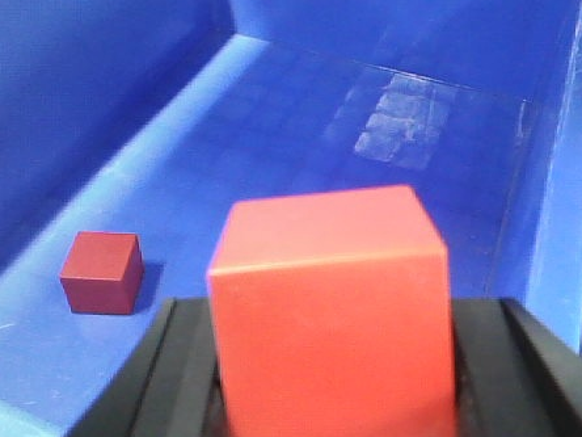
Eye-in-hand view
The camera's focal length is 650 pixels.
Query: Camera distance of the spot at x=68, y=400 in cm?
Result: 36.5
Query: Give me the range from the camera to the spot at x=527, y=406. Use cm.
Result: 8.4
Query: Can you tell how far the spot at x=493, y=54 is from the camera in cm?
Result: 52.2
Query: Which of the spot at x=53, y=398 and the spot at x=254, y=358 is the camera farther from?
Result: spot at x=53, y=398
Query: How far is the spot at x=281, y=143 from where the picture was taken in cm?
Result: 51.1
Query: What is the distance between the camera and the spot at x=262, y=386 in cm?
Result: 9.8
